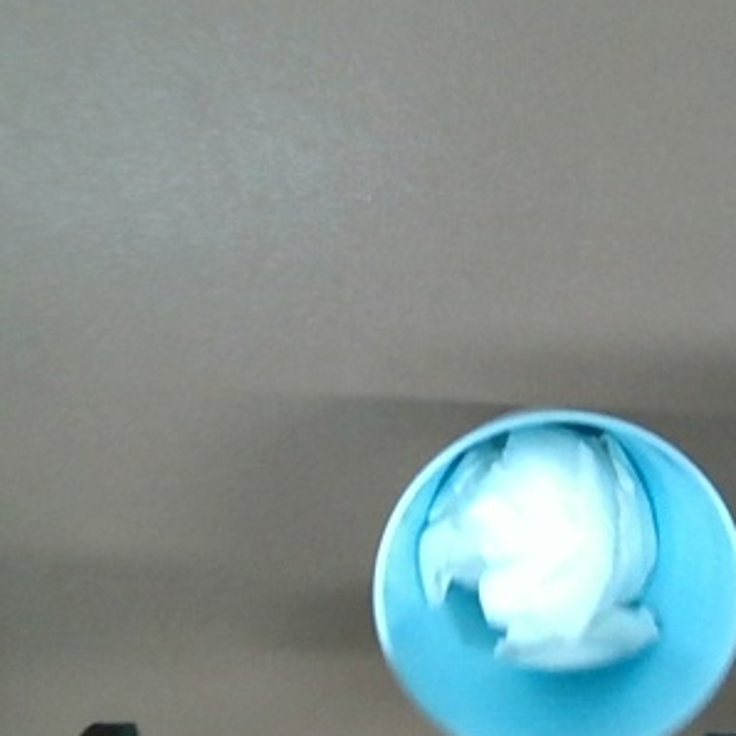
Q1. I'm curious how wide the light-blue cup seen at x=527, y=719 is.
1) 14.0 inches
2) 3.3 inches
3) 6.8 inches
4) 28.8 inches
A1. 2) 3.3 inches

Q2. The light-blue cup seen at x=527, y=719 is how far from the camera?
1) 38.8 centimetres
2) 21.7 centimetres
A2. 2) 21.7 centimetres

